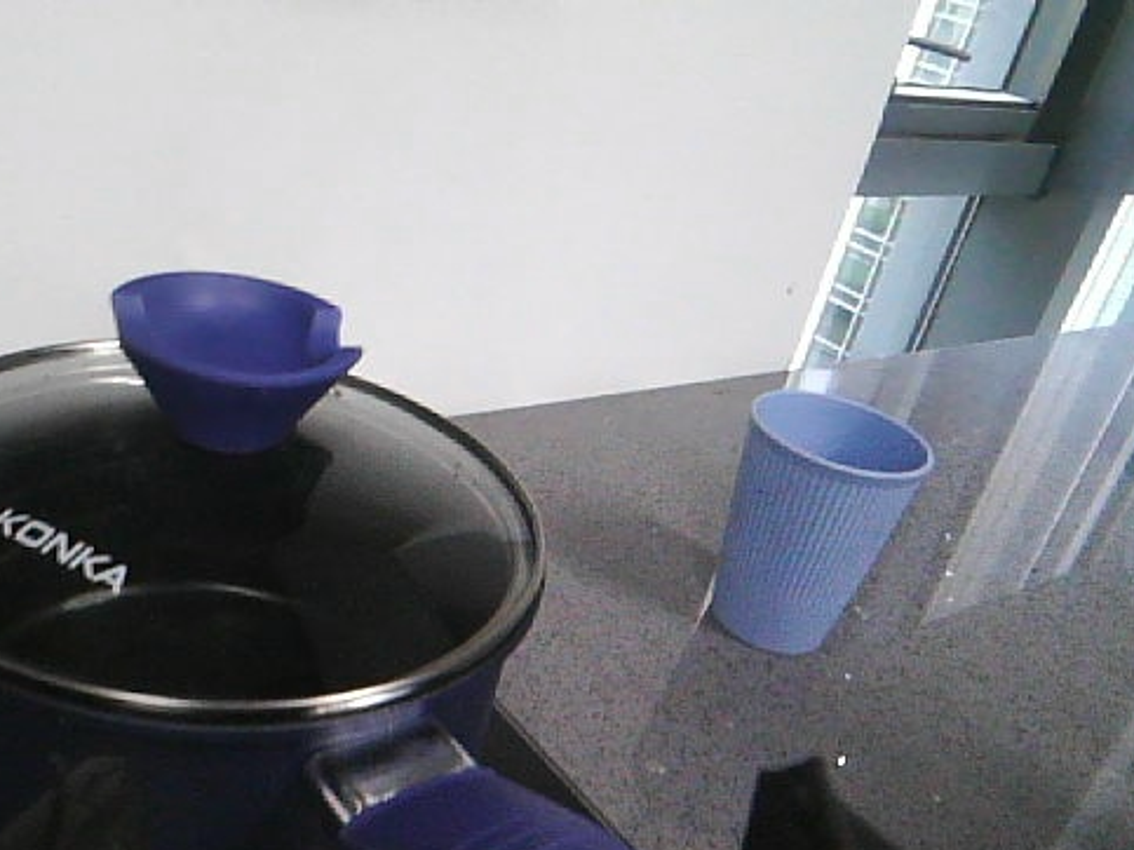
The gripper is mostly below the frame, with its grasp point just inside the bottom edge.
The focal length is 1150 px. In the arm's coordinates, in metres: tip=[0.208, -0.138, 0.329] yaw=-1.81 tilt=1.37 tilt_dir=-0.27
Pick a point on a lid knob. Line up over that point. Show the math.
Lid knob: pixel (203, 334)
Going straight down, the gripper lands: below the picture
Offset right in the picture ≈ -0.054 m
Offset up in the picture ≈ 0.176 m
Picture right, in the arm's axes = (cos(yaw), sin(yaw)) = (cos(-1.81), sin(-1.81)) = (-0.237, -0.972)
Picture up, in the arm's axes = (-sin(yaw), cos(yaw)) = (0.972, -0.237)
Move = offset right × picture right + offset up × picture up = -0.054 × (-0.237, -0.972) + 0.176 × (0.972, -0.237) = (0.184, 0.011) m
New position = tip + move = (0.208, -0.138) + (0.184, 0.011) = (0.392, -0.127) m
Distance to move = √(0.184² + 0.011²) = 0.184 m
Lined up before the move (within 0.02 m)? 0.184 ≥ 0.02, so no
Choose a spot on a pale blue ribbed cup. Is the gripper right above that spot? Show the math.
Pale blue ribbed cup: pixel (829, 470)
Going straight down, the gripper lands: below the picture
Offset right in the picture ≈ 0.181 m
Offset up in the picture ≈ 0.334 m
Picture right, in the arm's axes = (cos(yaw), sin(yaw)) = (cos(-1.81), sin(-1.81)) = (-0.237, -0.972)
Picture up, in the arm's axes = (-sin(yaw), cos(yaw)) = (0.972, -0.237)
Move = offset right × picture right + offset up × picture up = 0.181 × (-0.237, -0.972) + 0.334 × (0.972, -0.237) = (0.282, -0.255) m
New position = tip + move = (0.208, -0.138) + (0.282, -0.255) = (0.490, -0.393) m
Distance to move = √(0.282² + (-0.255)²) = 0.380 m
Lined up (within 0.02 m)? 0.380 ≥ 0.02, so no
